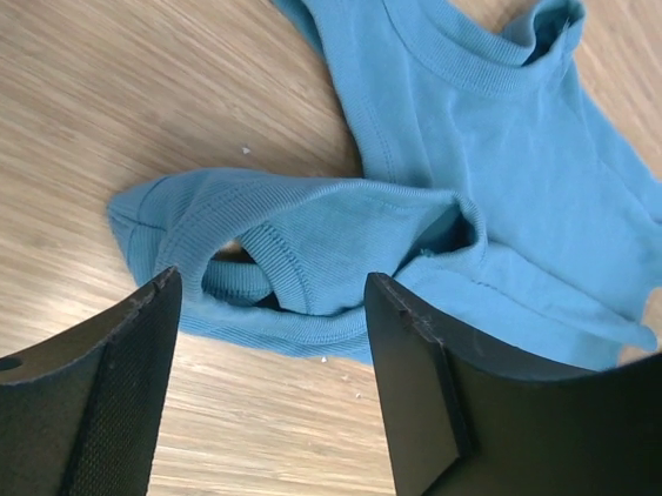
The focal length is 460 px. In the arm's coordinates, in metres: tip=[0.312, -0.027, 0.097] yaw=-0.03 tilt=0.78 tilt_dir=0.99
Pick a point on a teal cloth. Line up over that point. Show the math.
Teal cloth: pixel (503, 202)
Going straight down, the gripper lands at: (196, 224)
Gap right in the picture ≈ 0.220 m
Gap up in the picture ≈ -0.008 m, after correcting for the viewing angle (in raw pixels, the point is above the landing spot)
Picture right, in the arm's axes = (cos(yaw), sin(yaw)) = (cos(-0.03), sin(-0.03)) = (1.000, -0.030)
Picture up, in the arm's axes = (-sin(yaw), cos(yaw)) = (0.030, 1.000)
Move = gap right × picture right + gap up × picture up = 0.220 × (1.000, -0.030) + (-0.008) × (0.030, 1.000) = (0.220, -0.015) m
Goal = tip + move = (0.312, -0.027) + (0.220, -0.015) = (0.532, -0.042) m
Length of the move = √(0.220² + (-0.015)²) = 0.221 m
Lined up before moving (within 0.02 m)? 0.221 ≥ 0.02, so no
